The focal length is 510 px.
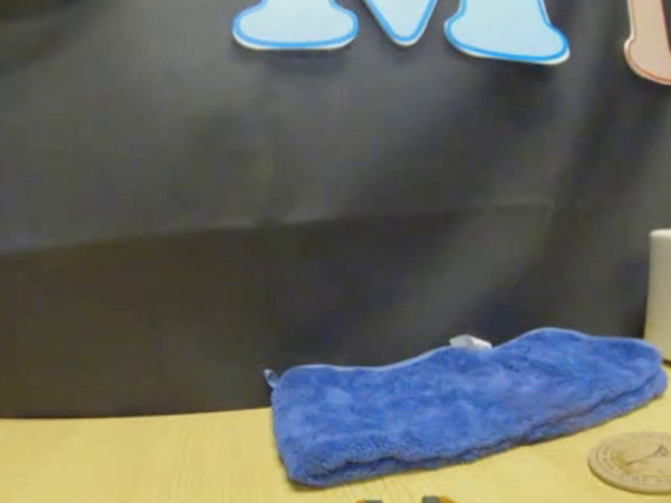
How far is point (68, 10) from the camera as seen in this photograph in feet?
1.30

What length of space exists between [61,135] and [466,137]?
394 mm

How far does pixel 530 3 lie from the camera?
0.49m

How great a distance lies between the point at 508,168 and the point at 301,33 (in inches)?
10.38

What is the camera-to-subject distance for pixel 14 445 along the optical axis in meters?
0.35

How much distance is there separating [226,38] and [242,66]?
3.9 cm

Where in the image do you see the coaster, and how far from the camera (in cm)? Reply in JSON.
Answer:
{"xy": [641, 461], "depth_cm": 26.2}

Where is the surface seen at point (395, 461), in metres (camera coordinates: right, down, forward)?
(0.038, 0.161, 0.309)

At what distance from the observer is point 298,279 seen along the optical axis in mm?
459

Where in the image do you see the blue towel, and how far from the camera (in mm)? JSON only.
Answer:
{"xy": [464, 398], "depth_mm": 384}

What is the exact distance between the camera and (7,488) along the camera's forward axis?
272 millimetres

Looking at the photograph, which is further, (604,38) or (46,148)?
(604,38)

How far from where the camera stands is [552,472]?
0.928 ft

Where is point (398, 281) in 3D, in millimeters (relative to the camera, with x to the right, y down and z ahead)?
(61, 33, 480)

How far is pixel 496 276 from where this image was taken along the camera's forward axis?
502mm

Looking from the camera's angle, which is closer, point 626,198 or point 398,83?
point 398,83

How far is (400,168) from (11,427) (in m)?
0.48

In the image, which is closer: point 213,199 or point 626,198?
point 213,199

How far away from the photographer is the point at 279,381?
44.6cm
